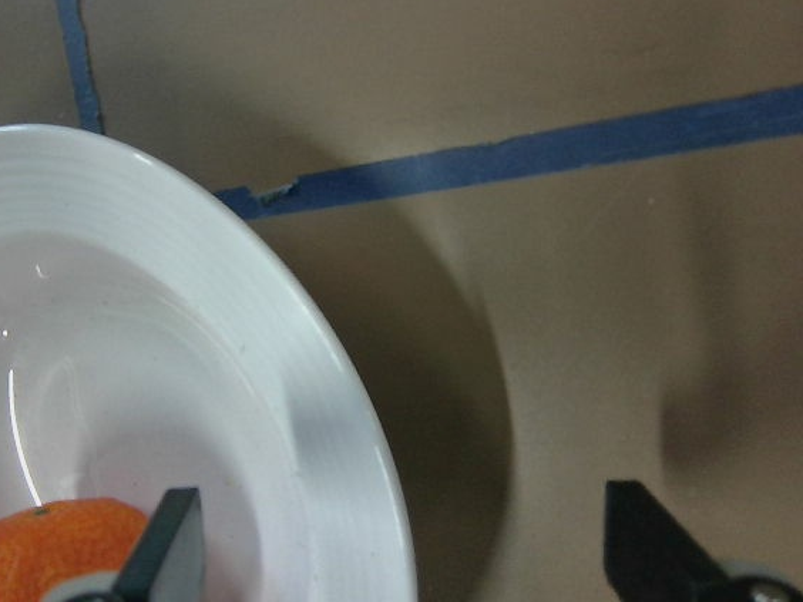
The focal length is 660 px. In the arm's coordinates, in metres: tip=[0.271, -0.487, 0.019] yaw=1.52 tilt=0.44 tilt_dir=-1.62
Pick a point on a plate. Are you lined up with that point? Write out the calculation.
Plate: at (101, 338)
Going straight down, the gripper lands at: (399, 498)
Offset right in the image ≈ -0.105 m
Offset up in the image ≈ 0.030 m
Image right, in the arm's axes = (cos(yaw), sin(yaw)) = (cos(1.52), sin(1.52)) = (0.051, 0.999)
Image up, in the arm's axes = (-sin(yaw), cos(yaw)) = (-0.999, 0.051)
Move = offset right × image right + offset up × image up = -0.105 × (0.051, 0.999) + 0.030 × (-0.999, 0.051) = (-0.035, -0.103) m
Target = tip + move = (0.271, -0.487) + (-0.035, -0.103) = (0.236, -0.590) m
Length of the move = √((-0.035)² + (-0.103)²) = 0.109 m
Lined up (within 0.02 m)? 0.109 ≥ 0.02, so no
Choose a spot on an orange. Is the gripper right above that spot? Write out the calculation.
Orange: at (20, 555)
Going straight down, the gripper lands at: (399, 498)
Offset right in the image ≈ -0.103 m
Offset up in the image ≈ -0.024 m
Image right, in the arm's axes = (cos(yaw), sin(yaw)) = (cos(1.52), sin(1.52)) = (0.051, 0.999)
Image up, in the arm's axes = (-sin(yaw), cos(yaw)) = (-0.999, 0.051)
Move = offset right × image right + offset up × image up = -0.103 × (0.051, 0.999) + (-0.024) × (-0.999, 0.051) = (0.019, -0.104) m
Target = tip + move = (0.271, -0.487) + (0.019, -0.104) = (0.290, -0.591) m
Length of the move = √(0.019² + (-0.104)²) = 0.106 m
Lined up (within 0.02 m)? 0.106 ≥ 0.02, so no
